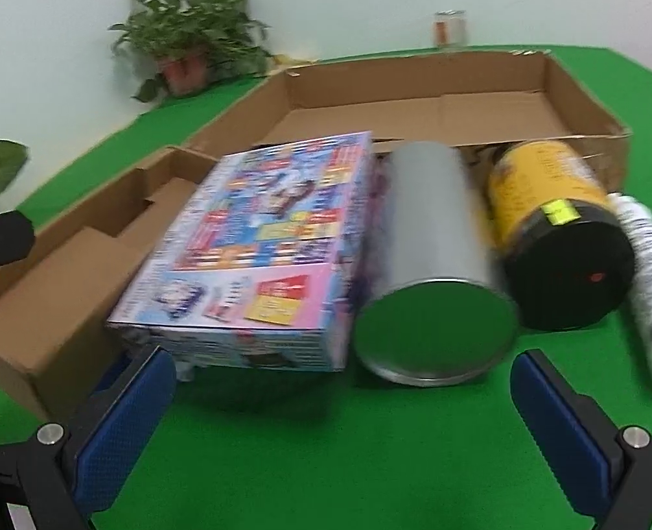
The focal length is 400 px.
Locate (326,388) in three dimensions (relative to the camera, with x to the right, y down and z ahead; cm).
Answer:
(0.0, 7.5, 23.2)

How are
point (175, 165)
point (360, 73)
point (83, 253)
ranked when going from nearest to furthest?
1. point (83, 253)
2. point (175, 165)
3. point (360, 73)

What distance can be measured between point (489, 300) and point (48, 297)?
25.4 centimetres

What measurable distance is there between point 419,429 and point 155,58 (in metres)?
1.128

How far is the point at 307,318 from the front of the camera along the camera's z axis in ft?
0.517

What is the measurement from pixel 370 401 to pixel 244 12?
1.111 meters

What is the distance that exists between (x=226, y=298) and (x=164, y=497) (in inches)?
5.24

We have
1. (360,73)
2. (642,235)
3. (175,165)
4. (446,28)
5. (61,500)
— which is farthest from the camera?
(446,28)

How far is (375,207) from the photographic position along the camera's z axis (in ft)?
0.750

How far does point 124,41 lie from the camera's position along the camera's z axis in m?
0.877

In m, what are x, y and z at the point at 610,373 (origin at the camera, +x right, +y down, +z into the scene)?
(0.166, 0.069, 0.184)

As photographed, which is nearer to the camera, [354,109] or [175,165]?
[175,165]

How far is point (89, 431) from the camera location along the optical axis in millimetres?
66

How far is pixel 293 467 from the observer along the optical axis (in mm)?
197

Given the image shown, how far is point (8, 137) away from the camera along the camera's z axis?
24.67 inches

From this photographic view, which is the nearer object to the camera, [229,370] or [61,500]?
[61,500]

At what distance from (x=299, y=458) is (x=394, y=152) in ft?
0.676

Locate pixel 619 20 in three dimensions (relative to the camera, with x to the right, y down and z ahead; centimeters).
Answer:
(91.1, -73.5, 80.1)

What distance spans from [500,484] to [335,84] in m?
0.593

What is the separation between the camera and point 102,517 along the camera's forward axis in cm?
18.1

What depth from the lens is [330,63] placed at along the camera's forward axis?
574 millimetres

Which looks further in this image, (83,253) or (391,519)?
(83,253)

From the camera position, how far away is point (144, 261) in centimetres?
22.9
